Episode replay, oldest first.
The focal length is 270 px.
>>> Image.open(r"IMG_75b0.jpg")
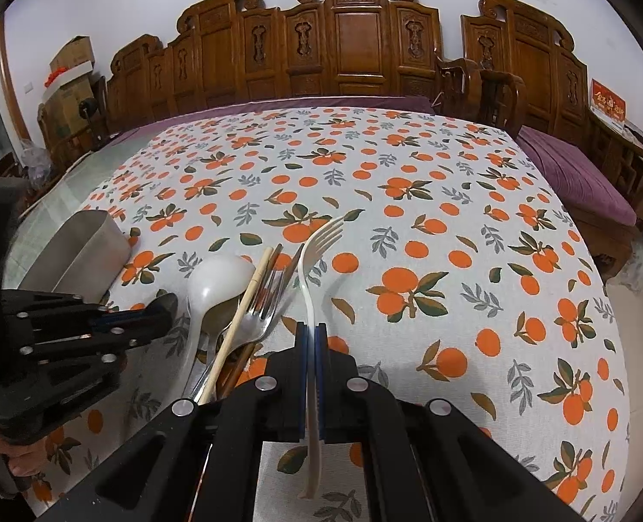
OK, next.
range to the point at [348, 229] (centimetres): 24
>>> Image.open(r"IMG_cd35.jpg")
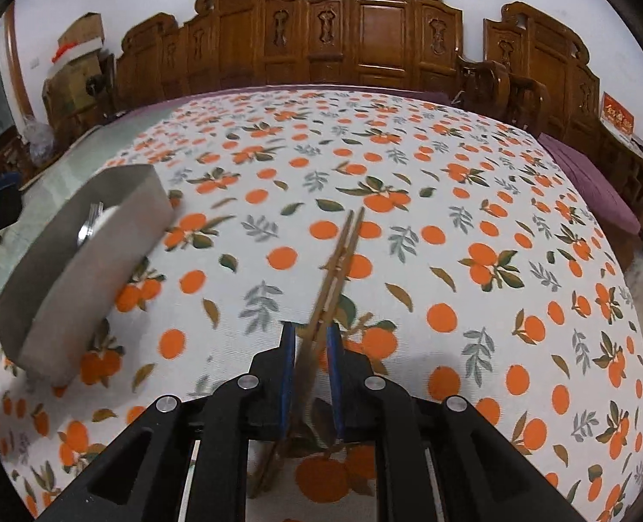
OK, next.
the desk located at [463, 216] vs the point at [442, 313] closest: point at [442, 313]
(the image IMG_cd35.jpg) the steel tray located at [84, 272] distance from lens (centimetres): 13
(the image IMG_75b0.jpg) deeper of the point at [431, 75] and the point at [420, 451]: point at [431, 75]
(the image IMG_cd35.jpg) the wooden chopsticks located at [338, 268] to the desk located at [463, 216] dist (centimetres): 13
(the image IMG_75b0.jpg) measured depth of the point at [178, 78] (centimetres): 107
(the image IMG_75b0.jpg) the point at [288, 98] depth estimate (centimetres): 105
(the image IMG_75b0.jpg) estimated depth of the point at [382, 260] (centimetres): 21
